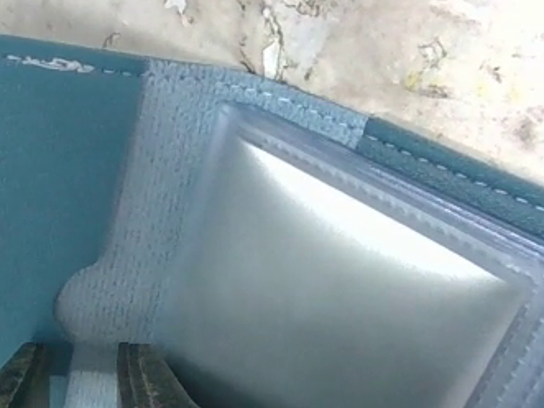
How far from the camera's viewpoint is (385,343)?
11.1cm

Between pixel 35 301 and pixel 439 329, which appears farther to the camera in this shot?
pixel 35 301

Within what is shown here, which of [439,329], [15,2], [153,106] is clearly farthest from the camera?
[15,2]

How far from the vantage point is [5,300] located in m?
0.13

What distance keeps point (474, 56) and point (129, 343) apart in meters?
0.08

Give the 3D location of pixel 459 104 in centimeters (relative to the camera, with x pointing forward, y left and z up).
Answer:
(11.7, -2.7, 1.5)

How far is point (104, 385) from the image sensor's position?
149mm

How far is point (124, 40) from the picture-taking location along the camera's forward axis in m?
0.14

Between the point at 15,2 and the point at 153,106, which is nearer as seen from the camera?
the point at 153,106

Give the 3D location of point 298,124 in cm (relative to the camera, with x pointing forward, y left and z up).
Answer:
(12.7, -0.4, 1.3)

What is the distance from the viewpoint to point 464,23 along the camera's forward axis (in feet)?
0.38

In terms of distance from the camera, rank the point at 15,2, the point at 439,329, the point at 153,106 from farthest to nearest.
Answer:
the point at 15,2 > the point at 153,106 > the point at 439,329

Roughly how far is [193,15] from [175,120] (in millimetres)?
22

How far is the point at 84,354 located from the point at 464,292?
0.08m

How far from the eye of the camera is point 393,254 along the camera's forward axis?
10.9 cm

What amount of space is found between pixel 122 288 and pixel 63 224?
0.02 metres

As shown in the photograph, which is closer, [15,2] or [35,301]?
[35,301]

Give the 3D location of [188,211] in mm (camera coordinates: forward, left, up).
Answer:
(134, 16, -1)

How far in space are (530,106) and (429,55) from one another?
0.02m

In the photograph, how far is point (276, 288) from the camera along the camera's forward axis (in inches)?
4.80

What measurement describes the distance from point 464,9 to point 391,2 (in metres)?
0.01

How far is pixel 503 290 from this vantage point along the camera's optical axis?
0.331ft

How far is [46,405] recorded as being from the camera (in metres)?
0.13
